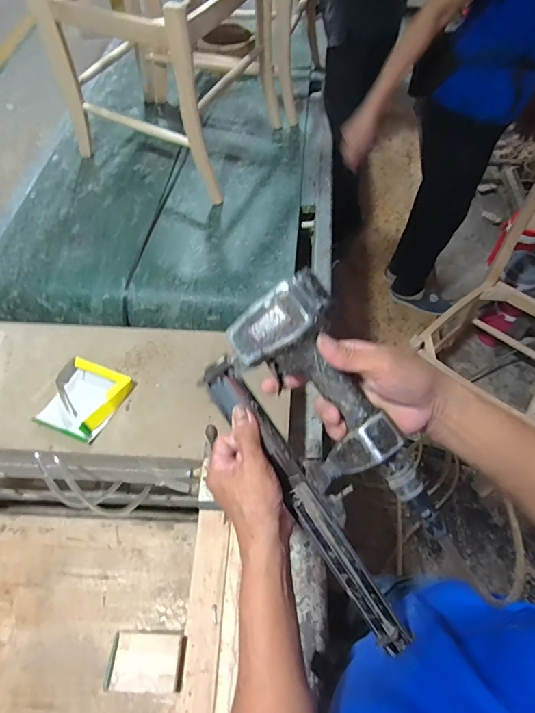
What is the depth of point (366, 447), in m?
0.387
